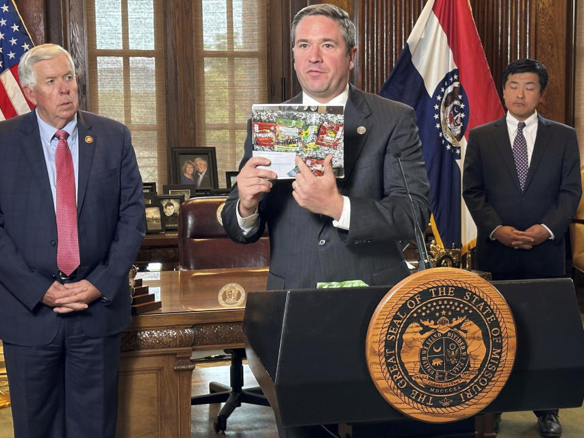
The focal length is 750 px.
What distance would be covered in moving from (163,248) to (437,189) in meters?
1.83

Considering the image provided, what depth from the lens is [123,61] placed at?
238 inches

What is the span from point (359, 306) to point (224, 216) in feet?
2.45

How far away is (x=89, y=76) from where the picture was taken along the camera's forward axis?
5.99 metres

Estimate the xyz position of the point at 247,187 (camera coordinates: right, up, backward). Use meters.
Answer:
(-0.09, 0.06, -1.46)

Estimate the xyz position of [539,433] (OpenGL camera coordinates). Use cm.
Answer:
(111, -96, -338)

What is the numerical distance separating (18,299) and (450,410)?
5.67 feet

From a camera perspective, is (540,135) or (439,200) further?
(439,200)

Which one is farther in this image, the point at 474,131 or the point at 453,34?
the point at 453,34

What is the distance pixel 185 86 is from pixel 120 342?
3.93m

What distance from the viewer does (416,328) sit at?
98cm

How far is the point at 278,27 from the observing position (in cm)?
619

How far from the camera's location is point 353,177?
1.69m

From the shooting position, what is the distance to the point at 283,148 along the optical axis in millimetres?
1336

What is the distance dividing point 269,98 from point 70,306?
13.4 ft

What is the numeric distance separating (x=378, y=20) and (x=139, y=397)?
162 inches

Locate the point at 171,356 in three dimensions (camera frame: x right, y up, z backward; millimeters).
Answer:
(-430, -492, -2690)

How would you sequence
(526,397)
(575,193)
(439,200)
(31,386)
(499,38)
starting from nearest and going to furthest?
1. (526,397)
2. (31,386)
3. (575,193)
4. (439,200)
5. (499,38)

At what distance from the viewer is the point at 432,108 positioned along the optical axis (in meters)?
4.58

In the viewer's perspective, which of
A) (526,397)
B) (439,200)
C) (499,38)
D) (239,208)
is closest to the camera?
(526,397)

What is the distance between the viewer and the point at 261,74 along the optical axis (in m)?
6.24

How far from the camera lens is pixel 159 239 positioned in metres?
4.99

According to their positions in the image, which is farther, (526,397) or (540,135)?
(540,135)
